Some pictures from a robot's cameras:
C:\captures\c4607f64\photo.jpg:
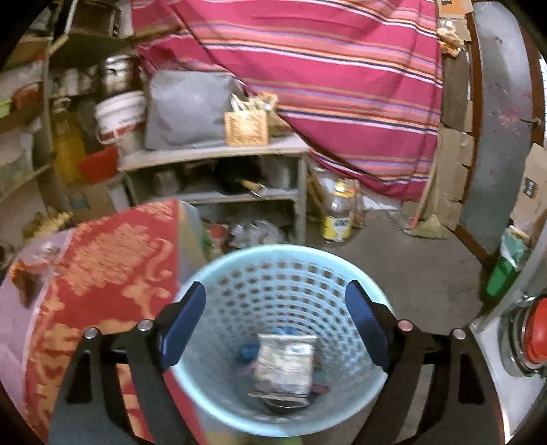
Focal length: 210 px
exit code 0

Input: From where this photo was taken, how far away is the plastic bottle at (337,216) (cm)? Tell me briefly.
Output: Approximately 101.8 centimeters.
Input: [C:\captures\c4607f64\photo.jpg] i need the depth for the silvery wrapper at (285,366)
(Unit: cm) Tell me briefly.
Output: Around 27.9 centimeters.
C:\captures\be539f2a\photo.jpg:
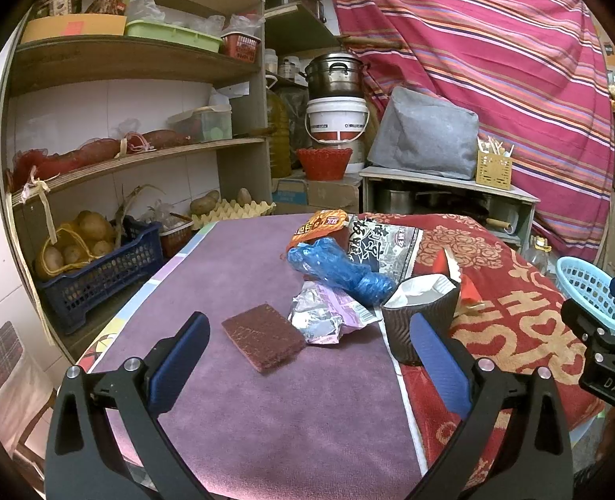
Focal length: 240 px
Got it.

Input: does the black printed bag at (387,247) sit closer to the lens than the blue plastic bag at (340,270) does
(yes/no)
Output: No
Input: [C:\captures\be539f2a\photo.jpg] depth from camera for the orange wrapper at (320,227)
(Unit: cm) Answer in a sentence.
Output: The orange wrapper at (320,227) sits about 33.4 centimeters away.
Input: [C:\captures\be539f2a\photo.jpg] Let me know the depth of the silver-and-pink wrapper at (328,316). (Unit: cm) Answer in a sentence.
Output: It's roughly 23.6 centimeters from the lens.
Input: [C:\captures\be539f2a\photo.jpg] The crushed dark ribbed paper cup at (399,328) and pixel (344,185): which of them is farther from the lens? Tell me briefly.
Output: Farther: pixel (344,185)
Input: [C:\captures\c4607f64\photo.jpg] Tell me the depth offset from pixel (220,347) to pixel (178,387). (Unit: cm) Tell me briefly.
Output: Looks like -15.2 centimeters.
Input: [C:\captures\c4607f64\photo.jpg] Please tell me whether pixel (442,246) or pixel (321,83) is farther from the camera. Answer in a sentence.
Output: I think pixel (442,246).
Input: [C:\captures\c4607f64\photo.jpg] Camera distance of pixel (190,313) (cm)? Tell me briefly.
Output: About 9.2 centimeters.
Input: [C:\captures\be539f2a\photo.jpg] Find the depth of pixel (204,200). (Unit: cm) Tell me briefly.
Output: 81.9 centimeters, roughly.
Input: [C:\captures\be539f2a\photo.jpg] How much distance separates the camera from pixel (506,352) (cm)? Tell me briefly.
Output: Somewhere near 18.0 centimeters.
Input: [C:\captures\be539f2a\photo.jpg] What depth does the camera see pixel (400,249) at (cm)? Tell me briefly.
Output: Looks like 30.6 centimeters.
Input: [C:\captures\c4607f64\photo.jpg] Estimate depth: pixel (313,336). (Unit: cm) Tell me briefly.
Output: Around 33.3 centimeters.
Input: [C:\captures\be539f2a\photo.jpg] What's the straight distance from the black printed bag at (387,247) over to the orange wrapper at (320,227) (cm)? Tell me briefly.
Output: Straight line: 9.5 centimeters.
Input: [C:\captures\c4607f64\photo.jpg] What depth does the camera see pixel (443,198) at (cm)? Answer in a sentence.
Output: Pixel (443,198) sits about 111.2 centimeters away.
